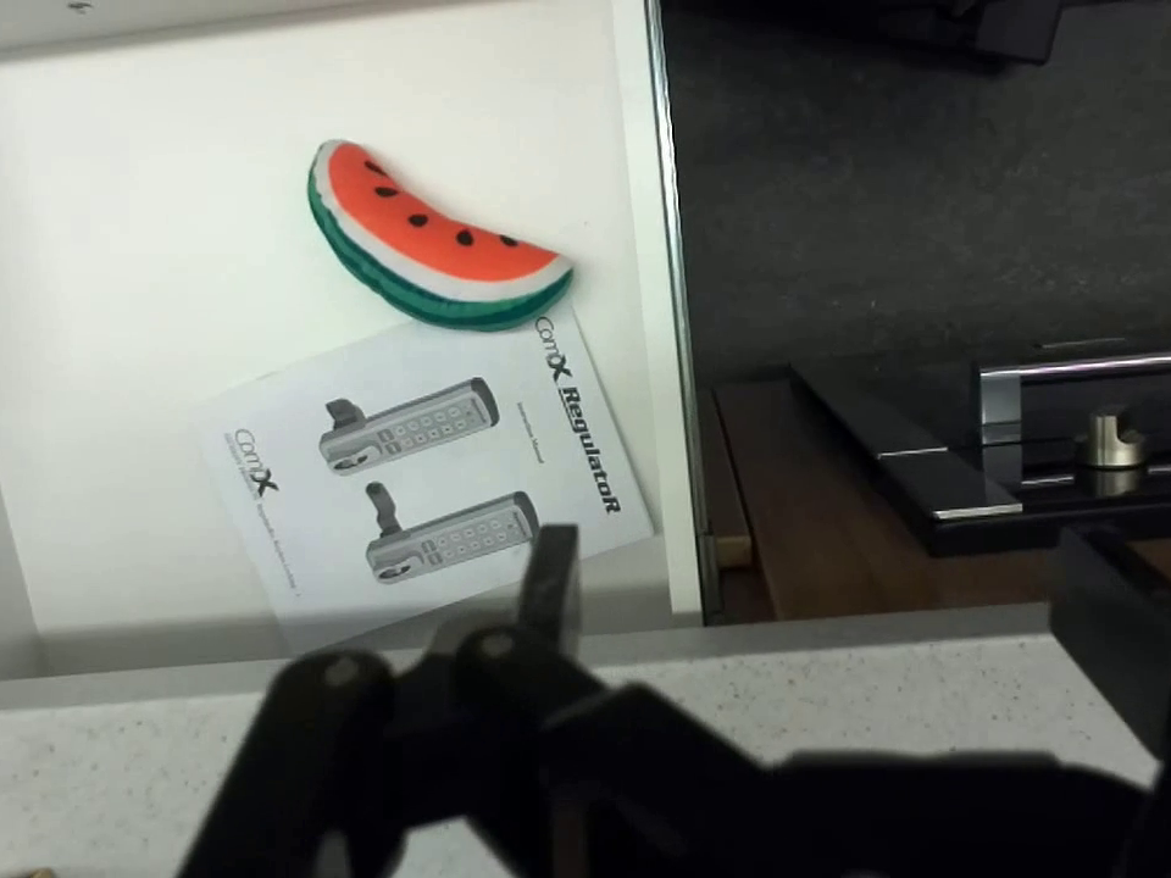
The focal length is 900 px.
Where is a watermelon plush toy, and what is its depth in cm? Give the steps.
Position in the image: (460, 276)
Edges: (307, 188), (538, 314)
Apparent span = sqrt((538 - 307)**2 + (314 - 188)**2) = 263 px
Real span ~ 12.6 cm
Distance from the camera = focal length * real span / apparent span = 900 * 12.6 / 263 = 43.1 cm
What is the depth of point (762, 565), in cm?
48.7
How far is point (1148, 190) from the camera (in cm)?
110.6
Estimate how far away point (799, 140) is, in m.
1.121
